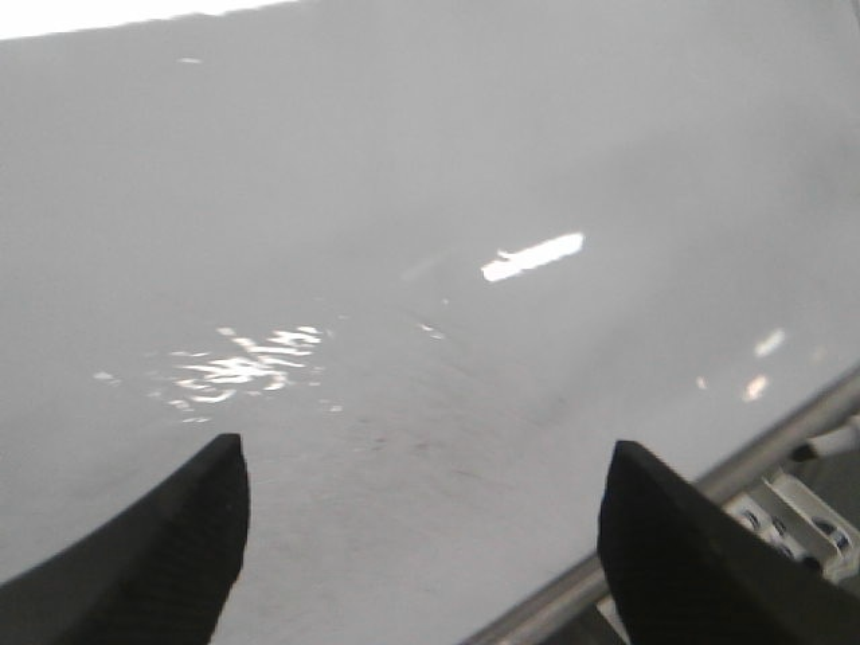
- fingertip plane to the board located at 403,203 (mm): 172
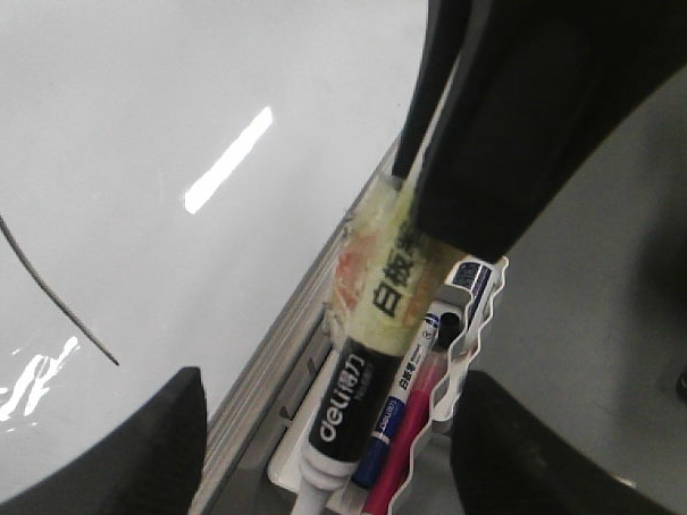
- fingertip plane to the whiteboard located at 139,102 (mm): 157
